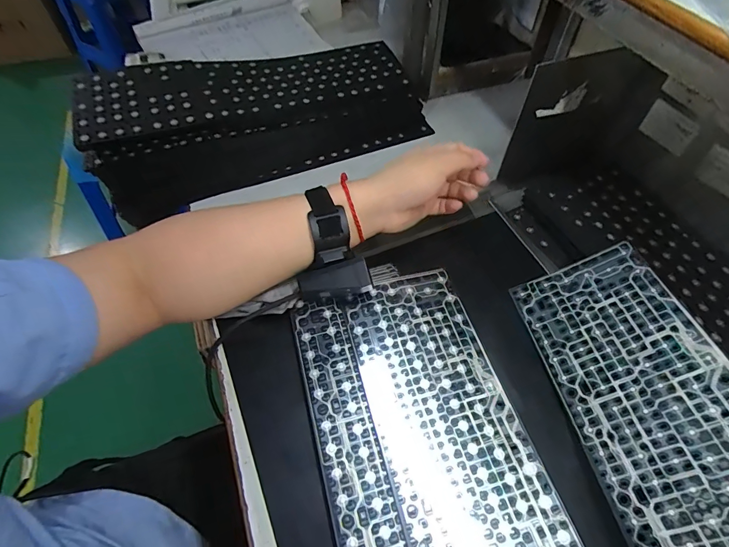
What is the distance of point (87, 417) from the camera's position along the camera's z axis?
50.4cm

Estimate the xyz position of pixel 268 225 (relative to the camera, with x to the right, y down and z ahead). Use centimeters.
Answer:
(-9.4, -4.7, 38.7)

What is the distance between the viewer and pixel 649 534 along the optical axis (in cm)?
27.2

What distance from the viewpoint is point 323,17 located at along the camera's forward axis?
2.728 ft

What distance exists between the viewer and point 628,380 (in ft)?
1.081

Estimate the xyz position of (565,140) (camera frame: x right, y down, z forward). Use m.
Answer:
(0.241, -0.159, 0.474)

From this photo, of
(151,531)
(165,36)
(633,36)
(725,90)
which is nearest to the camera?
(725,90)

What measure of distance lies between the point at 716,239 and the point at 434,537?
0.450 m

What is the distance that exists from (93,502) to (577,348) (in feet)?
1.877

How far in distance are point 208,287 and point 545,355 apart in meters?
0.331

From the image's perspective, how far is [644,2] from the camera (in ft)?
0.915

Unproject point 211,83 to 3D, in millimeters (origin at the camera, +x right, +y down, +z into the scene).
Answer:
(-201, -249, 517)

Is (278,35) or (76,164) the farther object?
(76,164)

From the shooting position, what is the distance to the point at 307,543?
290mm

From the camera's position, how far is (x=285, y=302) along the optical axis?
0.393m

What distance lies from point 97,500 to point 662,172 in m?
0.795

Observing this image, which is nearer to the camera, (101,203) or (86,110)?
(86,110)

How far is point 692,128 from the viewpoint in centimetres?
41.6

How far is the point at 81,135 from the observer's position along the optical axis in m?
0.456

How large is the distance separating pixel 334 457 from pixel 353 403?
46mm

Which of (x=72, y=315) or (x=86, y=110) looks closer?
(x=72, y=315)

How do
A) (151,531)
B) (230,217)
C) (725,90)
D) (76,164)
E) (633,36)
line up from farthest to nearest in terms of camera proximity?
(76,164), (151,531), (230,217), (633,36), (725,90)

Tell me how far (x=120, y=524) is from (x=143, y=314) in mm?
276
